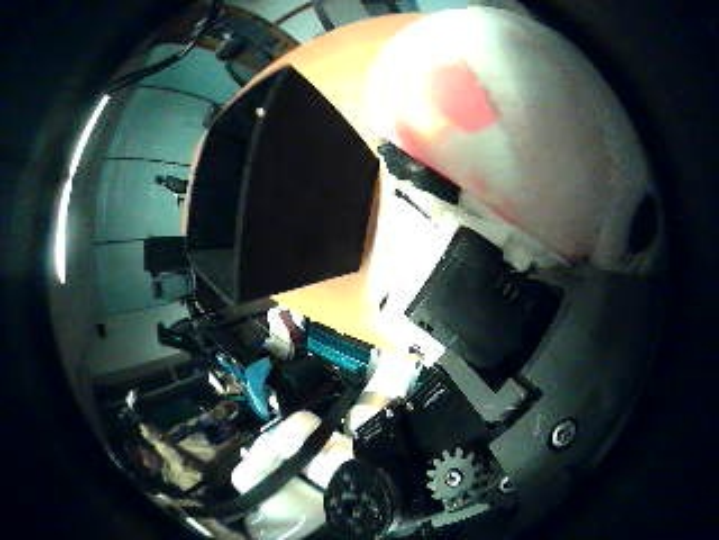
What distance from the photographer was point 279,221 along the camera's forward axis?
16.9 centimetres

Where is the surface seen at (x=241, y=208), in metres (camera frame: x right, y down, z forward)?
(-0.102, -0.051, 0.128)

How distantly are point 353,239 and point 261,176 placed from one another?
21.7cm

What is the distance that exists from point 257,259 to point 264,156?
10.2 cm

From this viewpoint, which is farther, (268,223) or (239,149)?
(239,149)

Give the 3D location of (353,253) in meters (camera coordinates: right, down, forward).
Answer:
(-0.005, -0.026, 0.347)

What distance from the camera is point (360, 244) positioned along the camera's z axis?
367mm

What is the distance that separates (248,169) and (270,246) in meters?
0.080

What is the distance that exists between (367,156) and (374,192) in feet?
0.283

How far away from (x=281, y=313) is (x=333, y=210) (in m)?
1.132

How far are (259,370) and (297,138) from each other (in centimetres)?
69.9

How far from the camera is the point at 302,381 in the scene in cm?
53.5

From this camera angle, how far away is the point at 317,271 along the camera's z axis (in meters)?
0.255

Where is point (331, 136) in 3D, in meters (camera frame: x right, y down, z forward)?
(-0.034, -0.179, 0.196)

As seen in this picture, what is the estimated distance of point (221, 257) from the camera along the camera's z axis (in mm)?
285

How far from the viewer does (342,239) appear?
0.294 meters

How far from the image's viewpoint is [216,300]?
2.653 meters

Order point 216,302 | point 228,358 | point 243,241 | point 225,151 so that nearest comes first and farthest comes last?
point 243,241 → point 225,151 → point 228,358 → point 216,302

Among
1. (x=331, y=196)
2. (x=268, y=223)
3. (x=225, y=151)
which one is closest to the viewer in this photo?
(x=268, y=223)

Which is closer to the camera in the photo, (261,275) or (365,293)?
(261,275)

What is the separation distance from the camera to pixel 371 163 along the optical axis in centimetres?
31.6

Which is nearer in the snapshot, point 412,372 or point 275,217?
point 275,217

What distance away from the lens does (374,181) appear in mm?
346
